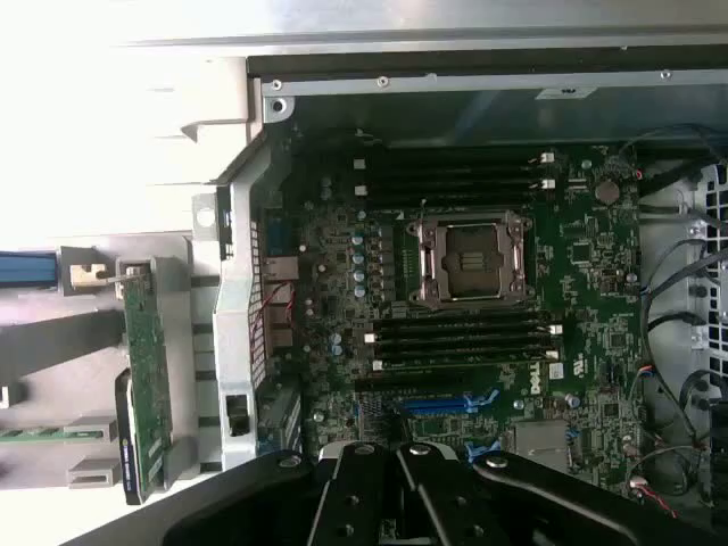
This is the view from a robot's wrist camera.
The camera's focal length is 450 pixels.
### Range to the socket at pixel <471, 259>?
36.1 cm

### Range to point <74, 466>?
35.4 cm

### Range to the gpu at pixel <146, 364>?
31.4 cm

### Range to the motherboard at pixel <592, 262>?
36.7 cm

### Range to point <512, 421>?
36.9 cm

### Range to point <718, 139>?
35.4 cm

